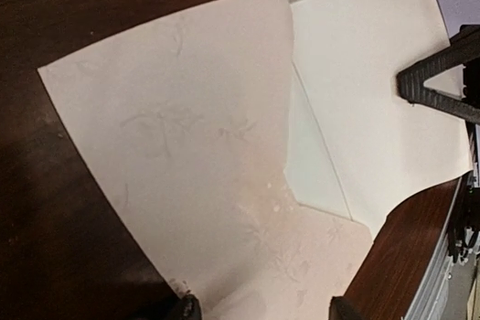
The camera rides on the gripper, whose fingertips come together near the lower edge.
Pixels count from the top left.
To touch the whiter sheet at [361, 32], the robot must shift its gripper 5cm to the right, 8cm up and 11cm forward.
